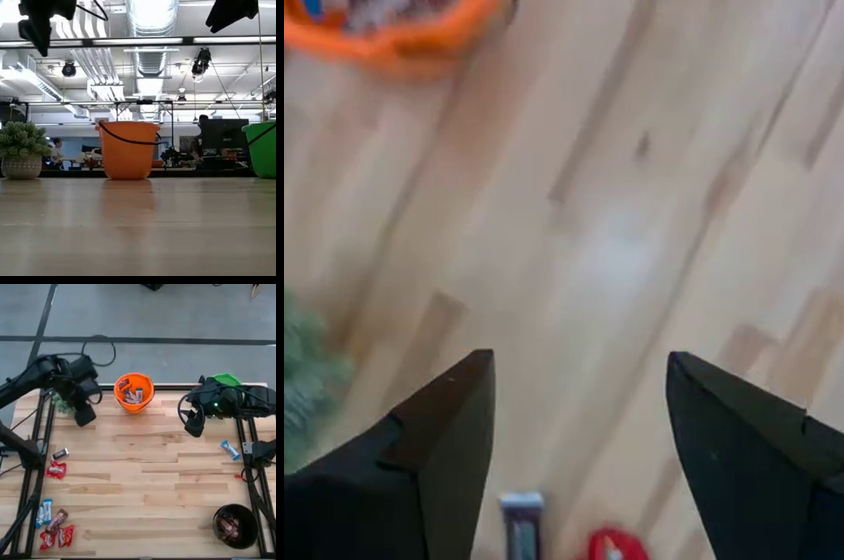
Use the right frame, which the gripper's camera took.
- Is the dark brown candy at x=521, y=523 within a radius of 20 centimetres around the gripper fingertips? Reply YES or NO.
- NO.
